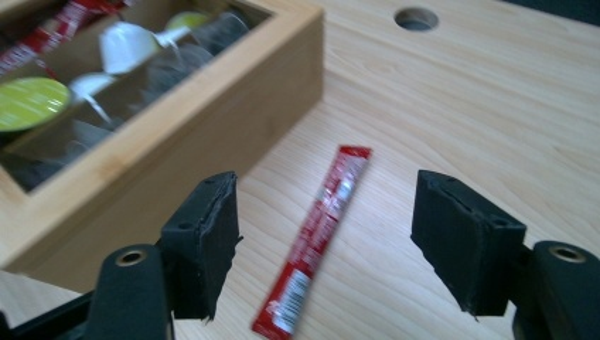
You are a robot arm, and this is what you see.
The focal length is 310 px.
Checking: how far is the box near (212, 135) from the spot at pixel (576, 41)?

14.9 inches

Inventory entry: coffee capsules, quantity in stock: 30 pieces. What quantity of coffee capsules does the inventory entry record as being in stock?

The inventory entry records 30 pieces in stock.

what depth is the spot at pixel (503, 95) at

11.0 inches

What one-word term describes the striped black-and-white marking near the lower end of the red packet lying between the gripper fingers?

Barcode

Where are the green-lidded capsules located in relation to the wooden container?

The green-lidded capsules are inside the wooden container.

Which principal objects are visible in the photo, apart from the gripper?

Wooden box, red sachets, capsules, table

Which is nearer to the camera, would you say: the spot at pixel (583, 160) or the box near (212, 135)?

the box near (212, 135)

